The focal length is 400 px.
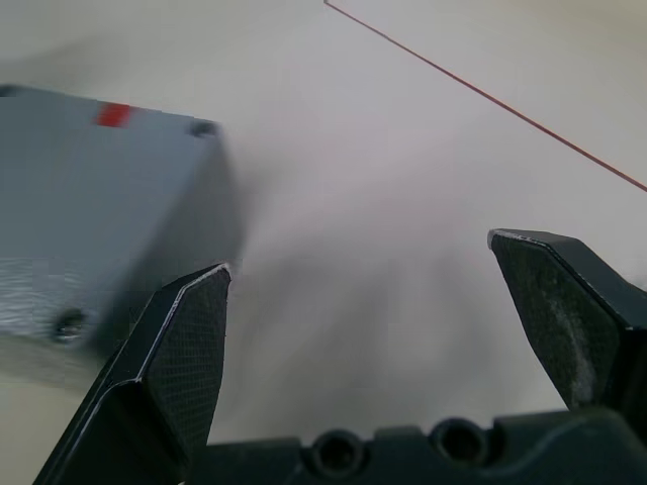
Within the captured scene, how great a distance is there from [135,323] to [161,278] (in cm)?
1.5

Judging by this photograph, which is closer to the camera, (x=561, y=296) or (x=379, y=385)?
(x=561, y=296)

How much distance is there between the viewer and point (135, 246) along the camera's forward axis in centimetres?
8.6

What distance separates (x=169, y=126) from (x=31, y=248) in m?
0.047

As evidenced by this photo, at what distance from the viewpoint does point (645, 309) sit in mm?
60

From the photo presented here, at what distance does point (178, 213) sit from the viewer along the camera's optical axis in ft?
0.321

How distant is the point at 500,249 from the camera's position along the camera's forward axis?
0.100 m

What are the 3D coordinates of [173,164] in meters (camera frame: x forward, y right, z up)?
(0.103, -0.039, 0.020)

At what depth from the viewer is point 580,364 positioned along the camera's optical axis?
6.8 centimetres

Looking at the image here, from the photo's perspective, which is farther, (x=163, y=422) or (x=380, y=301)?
(x=380, y=301)

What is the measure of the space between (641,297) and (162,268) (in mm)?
93

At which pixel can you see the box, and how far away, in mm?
[81, 212], 91 mm

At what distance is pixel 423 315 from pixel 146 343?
9.6 centimetres

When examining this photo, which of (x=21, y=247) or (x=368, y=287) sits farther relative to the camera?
(x=368, y=287)

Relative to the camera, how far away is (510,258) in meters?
0.095

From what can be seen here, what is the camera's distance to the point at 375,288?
0.143m

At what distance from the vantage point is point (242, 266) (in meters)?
0.144

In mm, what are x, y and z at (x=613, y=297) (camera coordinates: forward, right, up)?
(63, 47, -9)
